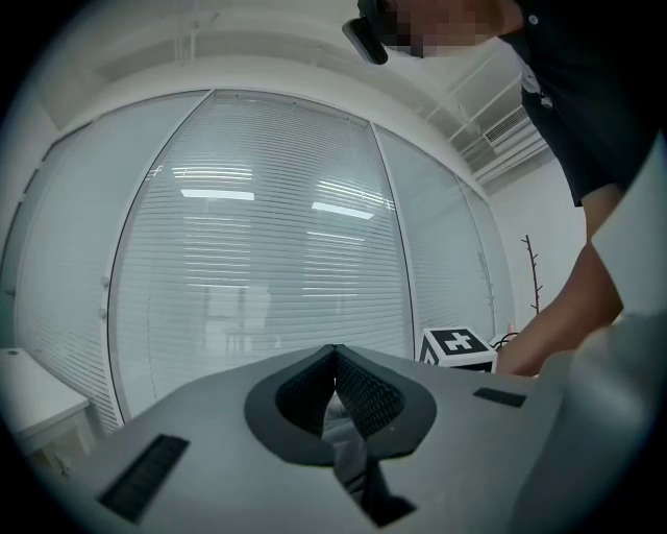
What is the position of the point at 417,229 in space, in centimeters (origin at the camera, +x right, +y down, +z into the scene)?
(42.9, -19.9, 74.8)

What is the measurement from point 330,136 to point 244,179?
554 mm

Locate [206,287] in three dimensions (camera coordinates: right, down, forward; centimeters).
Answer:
(-36.8, 5.5, 38.0)

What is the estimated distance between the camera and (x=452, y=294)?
2.477 ft

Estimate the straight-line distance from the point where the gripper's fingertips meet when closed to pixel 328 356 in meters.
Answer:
0.021

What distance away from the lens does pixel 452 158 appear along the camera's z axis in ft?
4.826

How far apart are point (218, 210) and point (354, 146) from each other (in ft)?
2.534

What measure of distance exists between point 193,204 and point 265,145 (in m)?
0.398

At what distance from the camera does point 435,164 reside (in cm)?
113.1

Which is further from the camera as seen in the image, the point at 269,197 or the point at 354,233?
the point at 354,233

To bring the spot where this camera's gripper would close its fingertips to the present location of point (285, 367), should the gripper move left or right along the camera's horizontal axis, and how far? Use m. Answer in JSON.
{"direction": "left", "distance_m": 0.033}

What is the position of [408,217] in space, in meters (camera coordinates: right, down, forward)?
(0.376, -0.261, 0.742)

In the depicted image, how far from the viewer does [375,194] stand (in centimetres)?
70.3

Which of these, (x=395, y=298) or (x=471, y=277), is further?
(x=471, y=277)

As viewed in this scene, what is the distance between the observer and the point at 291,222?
1.704 feet

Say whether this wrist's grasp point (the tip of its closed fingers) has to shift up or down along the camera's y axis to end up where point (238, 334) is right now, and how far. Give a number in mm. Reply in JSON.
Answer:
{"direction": "down", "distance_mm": 134}

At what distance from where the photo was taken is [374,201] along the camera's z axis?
686 millimetres

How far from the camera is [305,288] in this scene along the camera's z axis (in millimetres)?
490

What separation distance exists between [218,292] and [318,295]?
0.993 feet

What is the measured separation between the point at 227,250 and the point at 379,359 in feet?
1.647

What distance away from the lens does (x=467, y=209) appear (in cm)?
116.0

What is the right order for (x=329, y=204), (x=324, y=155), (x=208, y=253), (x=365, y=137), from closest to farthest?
(x=208, y=253) < (x=329, y=204) < (x=324, y=155) < (x=365, y=137)

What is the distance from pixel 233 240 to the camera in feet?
1.434

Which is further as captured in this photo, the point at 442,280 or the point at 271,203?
the point at 442,280

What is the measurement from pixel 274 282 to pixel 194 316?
10.22 inches

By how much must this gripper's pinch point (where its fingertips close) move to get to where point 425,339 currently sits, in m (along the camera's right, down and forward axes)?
(0.102, 0.033, 0.056)

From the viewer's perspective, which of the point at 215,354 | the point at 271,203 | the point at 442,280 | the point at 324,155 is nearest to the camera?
the point at 215,354
